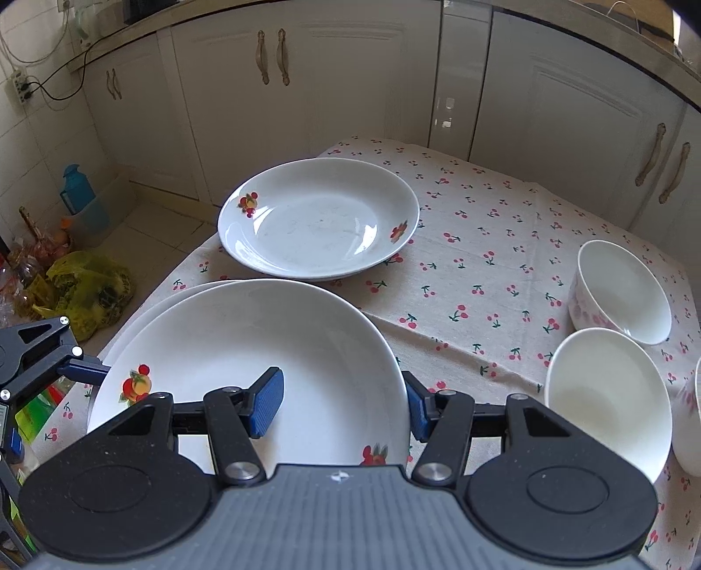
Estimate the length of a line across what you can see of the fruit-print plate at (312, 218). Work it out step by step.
Actual span ≈ 17.9 cm
Edge pixels: (218, 233), (418, 205)
Span in the image = √((418 - 218)² + (233 - 205)²) = 202 px
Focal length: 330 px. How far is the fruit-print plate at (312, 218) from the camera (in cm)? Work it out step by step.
Depth = focal length × actual span / span in the image = 330 × 17.9 / 202 = 29.2 cm
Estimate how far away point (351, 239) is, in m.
0.298
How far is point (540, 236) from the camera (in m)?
0.300
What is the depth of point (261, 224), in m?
0.315
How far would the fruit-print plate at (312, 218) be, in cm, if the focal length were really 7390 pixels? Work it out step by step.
Depth = focal length × actual span / span in the image = 7390 × 17.9 / 202 = 654.9 cm
